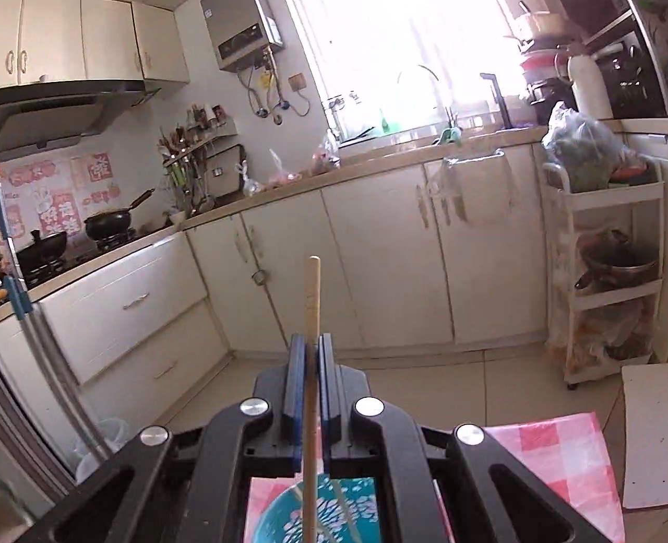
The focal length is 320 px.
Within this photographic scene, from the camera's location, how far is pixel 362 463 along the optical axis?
2.76 inches

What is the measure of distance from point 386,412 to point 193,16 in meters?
2.507

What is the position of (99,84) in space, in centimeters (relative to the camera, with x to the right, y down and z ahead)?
(-118.4, -96.7, 110.9)

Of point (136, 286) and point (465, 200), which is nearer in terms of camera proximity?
point (465, 200)

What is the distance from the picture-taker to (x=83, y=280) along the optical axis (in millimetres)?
958

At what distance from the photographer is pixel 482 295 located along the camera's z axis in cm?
117.7

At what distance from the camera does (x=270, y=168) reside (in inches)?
70.42

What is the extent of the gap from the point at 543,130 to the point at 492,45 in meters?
0.866

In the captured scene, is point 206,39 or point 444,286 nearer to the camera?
point 444,286

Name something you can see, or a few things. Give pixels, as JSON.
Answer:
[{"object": "single wooden chopstick", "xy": [312, 303]}]

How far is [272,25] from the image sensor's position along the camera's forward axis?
1399 millimetres

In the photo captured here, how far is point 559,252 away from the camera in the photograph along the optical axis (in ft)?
2.850

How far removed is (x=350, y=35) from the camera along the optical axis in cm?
144.2

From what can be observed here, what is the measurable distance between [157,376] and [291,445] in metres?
1.476

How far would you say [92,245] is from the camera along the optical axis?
4.862 ft

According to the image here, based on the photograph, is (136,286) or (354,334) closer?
(136,286)

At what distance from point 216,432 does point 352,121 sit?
1.804 meters

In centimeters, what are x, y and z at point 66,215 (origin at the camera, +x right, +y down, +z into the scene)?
(-151.8, -31.5, 133.7)
